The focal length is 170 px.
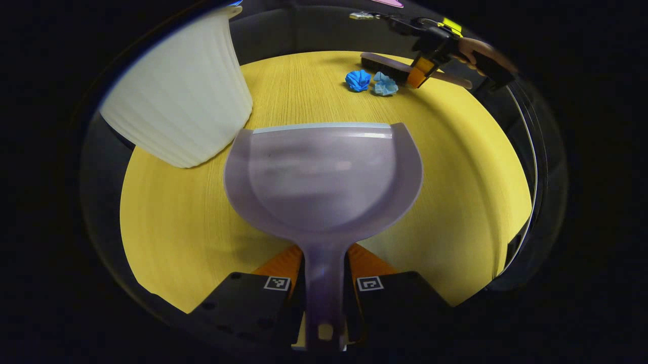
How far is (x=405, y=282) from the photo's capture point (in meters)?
0.065

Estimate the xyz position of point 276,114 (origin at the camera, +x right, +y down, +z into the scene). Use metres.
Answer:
(-0.071, -0.123, 0.219)

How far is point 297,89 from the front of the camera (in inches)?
9.40

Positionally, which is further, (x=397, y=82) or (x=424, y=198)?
(x=397, y=82)

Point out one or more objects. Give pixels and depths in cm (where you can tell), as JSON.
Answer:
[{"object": "table", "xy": [455, 177], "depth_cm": 17.2}, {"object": "garbage bin", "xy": [177, 96]}, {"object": "dustpan", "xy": [324, 172], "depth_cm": 17.1}, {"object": "broom", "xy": [400, 68]}]

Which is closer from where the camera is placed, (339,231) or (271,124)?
(339,231)

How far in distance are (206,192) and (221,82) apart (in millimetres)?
163

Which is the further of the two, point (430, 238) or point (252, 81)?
point (252, 81)

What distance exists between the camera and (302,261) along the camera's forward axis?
106 mm

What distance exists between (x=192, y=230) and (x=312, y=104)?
27.6cm

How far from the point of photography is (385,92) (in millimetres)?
212

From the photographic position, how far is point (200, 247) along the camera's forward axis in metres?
0.154

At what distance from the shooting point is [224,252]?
152mm

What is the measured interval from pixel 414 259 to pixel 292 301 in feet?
0.465

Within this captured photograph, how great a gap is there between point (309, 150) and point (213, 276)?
220 mm

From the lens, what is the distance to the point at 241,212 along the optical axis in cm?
12.4

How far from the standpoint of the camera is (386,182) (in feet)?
0.539

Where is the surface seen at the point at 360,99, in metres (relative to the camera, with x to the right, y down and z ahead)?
(0.060, -0.158, 0.223)
